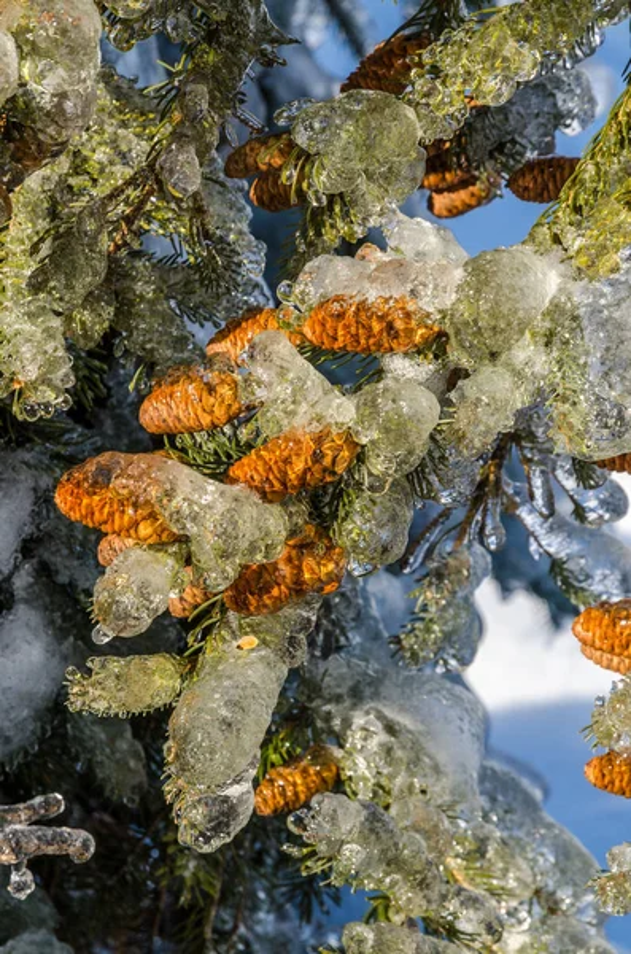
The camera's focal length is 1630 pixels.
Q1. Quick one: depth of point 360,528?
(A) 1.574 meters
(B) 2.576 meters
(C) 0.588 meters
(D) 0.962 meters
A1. C

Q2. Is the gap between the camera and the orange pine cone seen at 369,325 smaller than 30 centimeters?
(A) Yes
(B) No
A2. B

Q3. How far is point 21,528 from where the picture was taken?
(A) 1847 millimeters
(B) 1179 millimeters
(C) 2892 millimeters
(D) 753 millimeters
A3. D

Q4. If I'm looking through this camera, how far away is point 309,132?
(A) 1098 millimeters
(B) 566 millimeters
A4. B

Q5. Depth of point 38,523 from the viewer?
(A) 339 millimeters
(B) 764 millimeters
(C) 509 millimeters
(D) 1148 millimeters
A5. B

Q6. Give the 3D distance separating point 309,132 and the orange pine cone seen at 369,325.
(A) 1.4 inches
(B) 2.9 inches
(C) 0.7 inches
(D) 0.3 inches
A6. B

